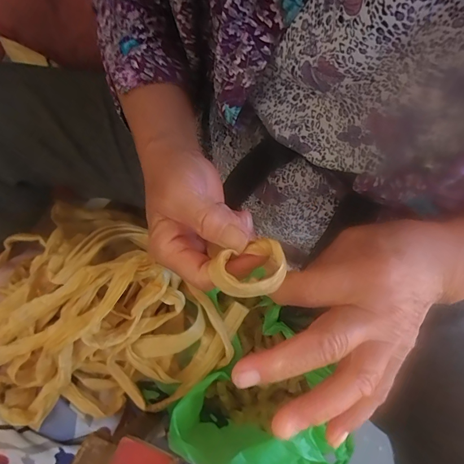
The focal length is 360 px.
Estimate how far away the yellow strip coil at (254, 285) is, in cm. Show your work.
Edge pixels: (207, 268), (287, 268)
Real size ≈ 4.6 cm
Size in pixels = 287 - 207 = 80 px
Distance from the camera = focal length · real size / size in pixels = 360 · 4.6 / 80 = 20.7 cm
